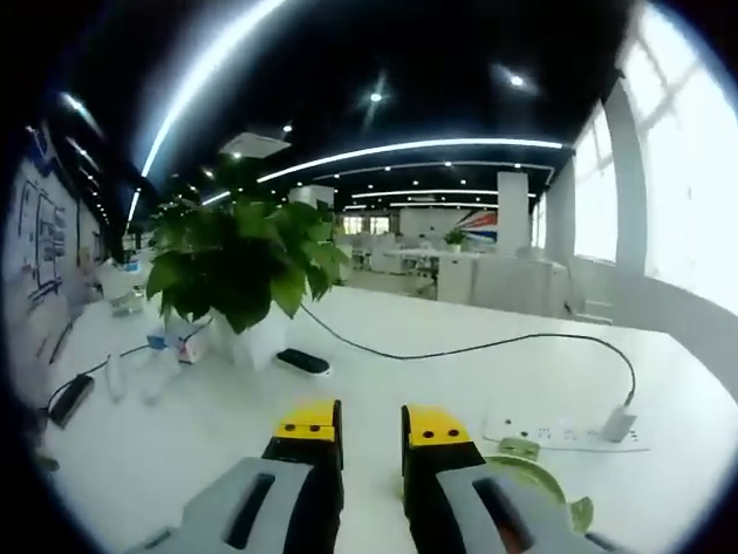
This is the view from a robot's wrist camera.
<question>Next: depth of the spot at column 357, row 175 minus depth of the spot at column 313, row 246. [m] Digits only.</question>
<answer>4.71</answer>
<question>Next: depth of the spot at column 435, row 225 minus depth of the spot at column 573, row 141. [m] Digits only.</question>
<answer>2.46</answer>
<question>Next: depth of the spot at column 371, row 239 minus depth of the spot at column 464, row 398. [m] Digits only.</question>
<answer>4.46</answer>
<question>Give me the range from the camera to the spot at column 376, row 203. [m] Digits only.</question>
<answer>5.04</answer>
